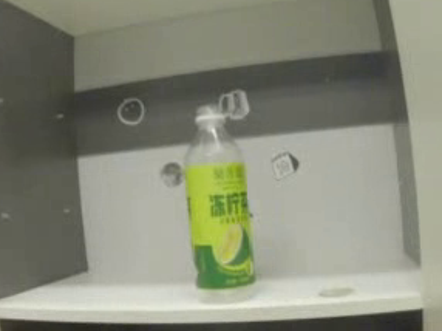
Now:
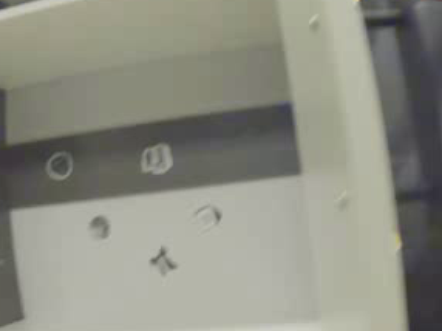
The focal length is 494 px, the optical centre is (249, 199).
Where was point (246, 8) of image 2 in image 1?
out of view
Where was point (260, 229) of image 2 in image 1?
[340, 180]
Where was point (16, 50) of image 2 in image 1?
out of view
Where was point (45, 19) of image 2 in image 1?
out of view
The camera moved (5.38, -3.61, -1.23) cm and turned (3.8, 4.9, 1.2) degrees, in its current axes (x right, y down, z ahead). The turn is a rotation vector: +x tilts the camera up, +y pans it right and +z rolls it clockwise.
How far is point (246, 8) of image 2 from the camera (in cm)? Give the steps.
Match in image 1: out of view, so can't triangulate
Depth by eye ~ 58.0 cm
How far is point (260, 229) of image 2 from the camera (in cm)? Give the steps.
Match in image 1: (340, 180)
Lens distortion: too large to triangulate
Depth by eye ~ 71.9 cm
